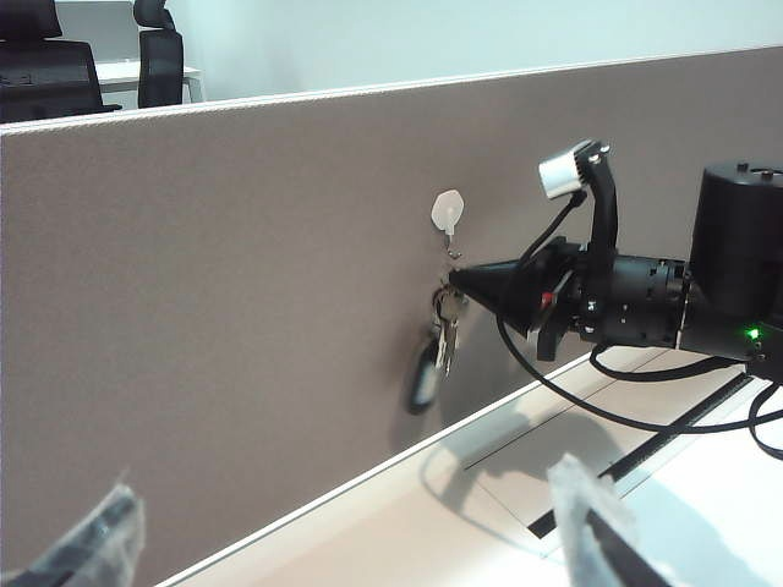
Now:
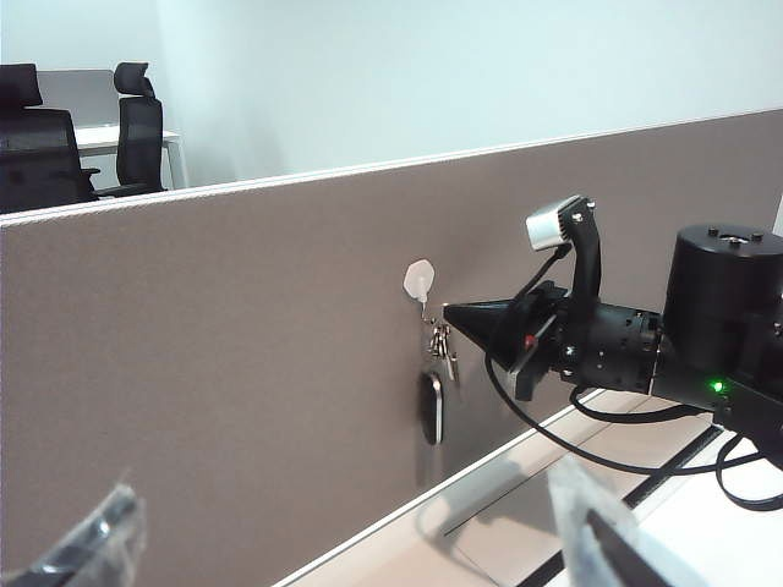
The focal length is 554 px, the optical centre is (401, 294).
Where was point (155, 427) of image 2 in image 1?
[178, 350]
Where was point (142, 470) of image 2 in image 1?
[165, 392]
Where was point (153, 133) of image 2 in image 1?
[174, 68]
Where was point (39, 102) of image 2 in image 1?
[59, 33]
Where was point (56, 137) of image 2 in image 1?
[77, 70]
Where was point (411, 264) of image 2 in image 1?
[440, 194]
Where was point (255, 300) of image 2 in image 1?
[277, 225]
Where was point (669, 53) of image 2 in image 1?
out of view
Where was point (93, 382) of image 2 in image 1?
[115, 301]
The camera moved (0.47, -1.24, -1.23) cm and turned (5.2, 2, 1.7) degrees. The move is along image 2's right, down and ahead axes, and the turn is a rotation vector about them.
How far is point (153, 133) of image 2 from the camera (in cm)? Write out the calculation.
In image 1: (174, 68)
Lens distortion: small
Corrected for the turn = (174, 68) rotated by (-5.2, -2, -1.7) degrees = (153, 129)
Parallax in y = 129 - 133 = -4 px, too small to triangulate
Depth by eye ≈ 288.7 cm
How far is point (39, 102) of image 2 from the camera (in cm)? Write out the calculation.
In image 1: (59, 33)
Lens distortion: small
Corrected for the turn = (59, 33) rotated by (-5.2, -2, -1.7) degrees = (38, 97)
Parallax in y = 97 - 102 = -5 px, too small to triangulate
Depth by eye ≈ 214.6 cm
